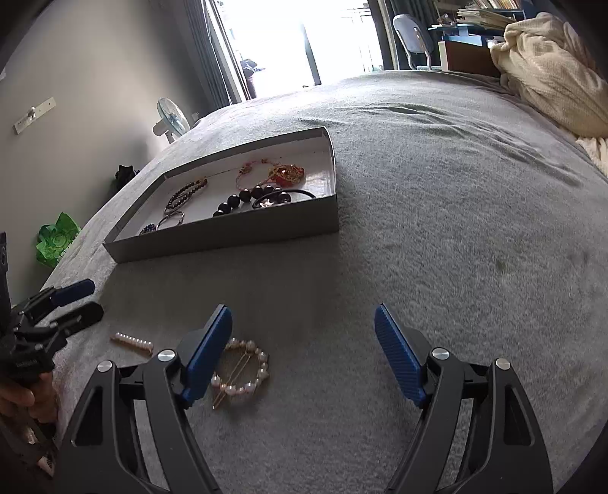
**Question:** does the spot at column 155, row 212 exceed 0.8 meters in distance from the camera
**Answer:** no

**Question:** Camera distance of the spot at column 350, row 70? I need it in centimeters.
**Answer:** 198 centimeters

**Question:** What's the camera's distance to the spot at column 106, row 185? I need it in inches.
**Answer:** 45 inches

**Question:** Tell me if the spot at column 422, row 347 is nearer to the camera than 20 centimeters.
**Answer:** yes

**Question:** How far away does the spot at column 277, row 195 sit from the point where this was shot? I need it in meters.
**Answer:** 0.24 meters

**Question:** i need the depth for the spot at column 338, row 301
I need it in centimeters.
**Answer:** 14 centimeters

